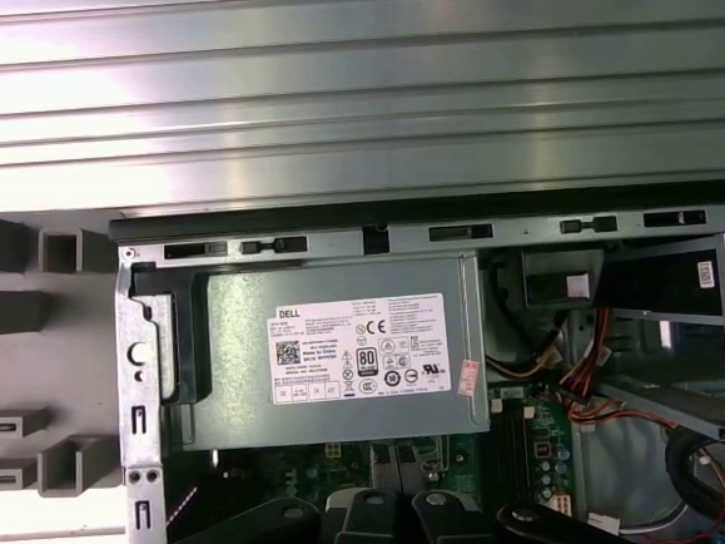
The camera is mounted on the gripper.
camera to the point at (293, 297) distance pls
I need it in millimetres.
216 millimetres
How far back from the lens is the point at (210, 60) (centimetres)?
38.1 centimetres
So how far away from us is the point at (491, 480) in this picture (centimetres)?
35.1 centimetres
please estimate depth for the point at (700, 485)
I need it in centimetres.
31.5 centimetres
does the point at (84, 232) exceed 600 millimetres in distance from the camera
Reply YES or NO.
NO
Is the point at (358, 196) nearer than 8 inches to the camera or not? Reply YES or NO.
NO
